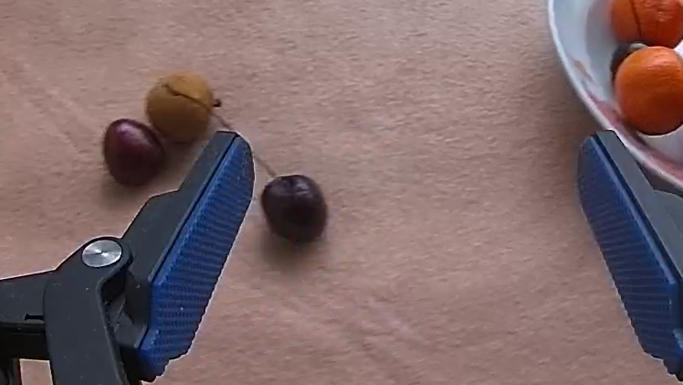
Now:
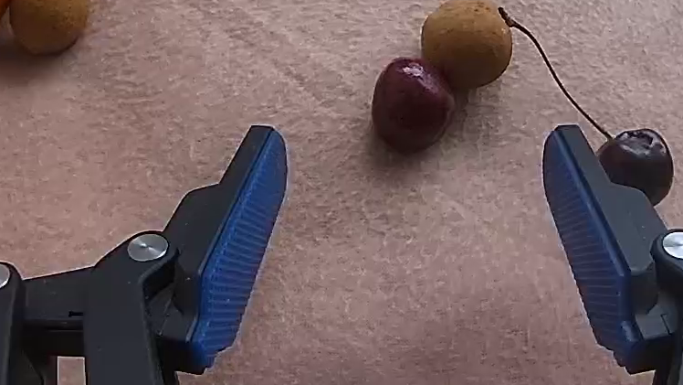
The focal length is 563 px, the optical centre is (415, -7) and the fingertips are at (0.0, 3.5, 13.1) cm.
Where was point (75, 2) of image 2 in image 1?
out of view
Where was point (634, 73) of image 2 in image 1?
[337, 127]
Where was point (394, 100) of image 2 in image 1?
[115, 150]
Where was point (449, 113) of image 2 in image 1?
[151, 159]
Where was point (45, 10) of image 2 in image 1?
out of view
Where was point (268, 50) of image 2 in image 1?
[53, 114]
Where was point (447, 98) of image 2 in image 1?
[154, 148]
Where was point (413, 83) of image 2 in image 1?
[122, 138]
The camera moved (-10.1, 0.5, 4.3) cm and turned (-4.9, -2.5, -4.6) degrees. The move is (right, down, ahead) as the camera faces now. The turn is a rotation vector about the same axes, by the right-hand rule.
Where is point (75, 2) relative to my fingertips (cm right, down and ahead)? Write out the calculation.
Match in image 1: out of view, so can't triangulate
Estimated depth ≈ 14.3 cm
Right of the camera ≈ -9.9 cm
Down from the camera ≈ 0.3 cm
Offset = (right, down, depth) - fingertips = (-9.9, 0.3, 14.3) - (0.0, 3.5, 13.1) = (-9.9, -3.2, 1.2) cm
Would the fingertips close on that exact spot? no
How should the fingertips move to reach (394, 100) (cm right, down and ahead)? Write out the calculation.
Match in image 1: (115, 150)
Lens distortion: too large to triangulate
Estimated depth ≈ 14.2 cm
Right of the camera = (x - centre x) × depth / focal length = (394 - 415) × 14.2 / 563 = -0.5 cm
Down from the camera = (y - centre y) × depth / focal length = (100 - (-7)) × 14.2 / 563 = 2.7 cm
Offset = (right, down, depth) - fingertips = (-0.5, 2.7, 14.2) - (0.0, 3.5, 13.1) = (-0.5, -0.8, 1.1) cm
Would the fingertips close on that exact spot? maybe
